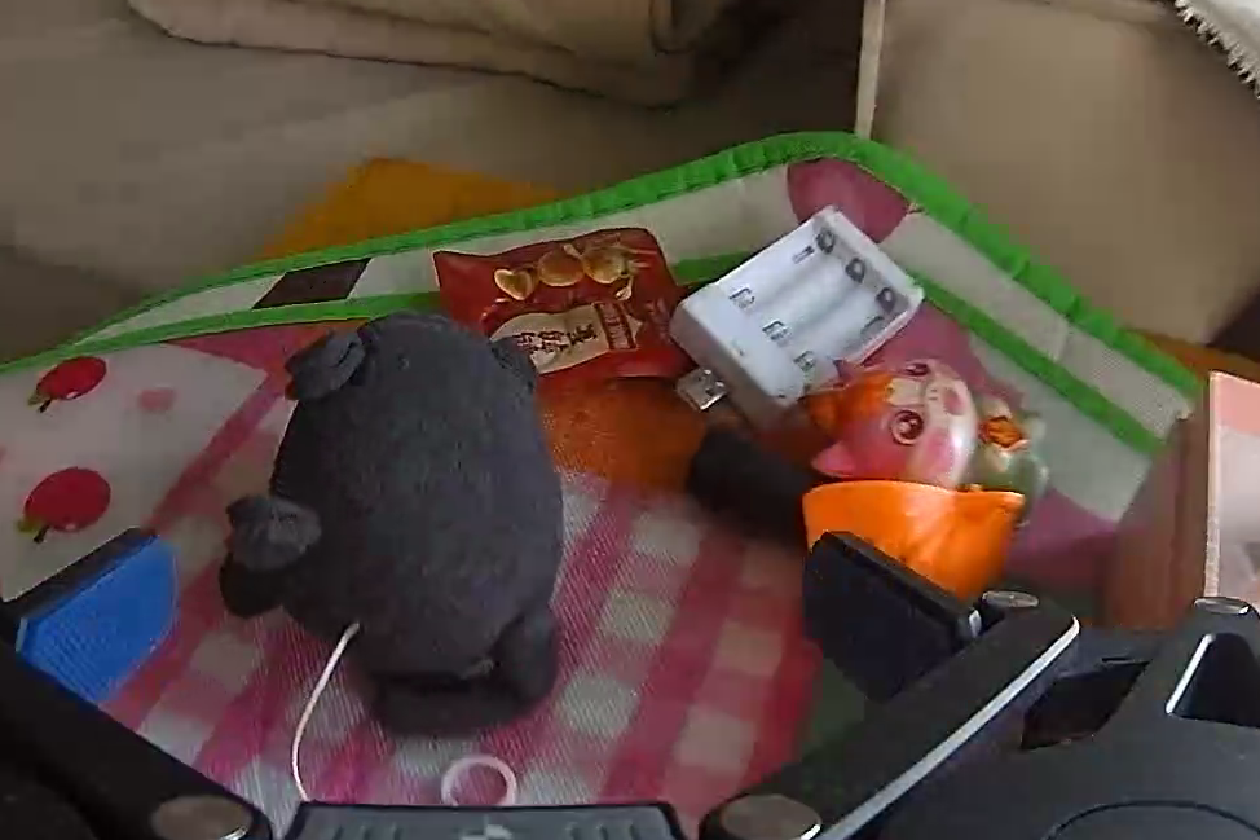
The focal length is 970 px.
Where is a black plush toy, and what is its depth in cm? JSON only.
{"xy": [409, 514], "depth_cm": 19.5}
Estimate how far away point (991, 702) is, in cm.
6.9
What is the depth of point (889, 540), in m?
0.20
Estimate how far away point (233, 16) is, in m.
0.67
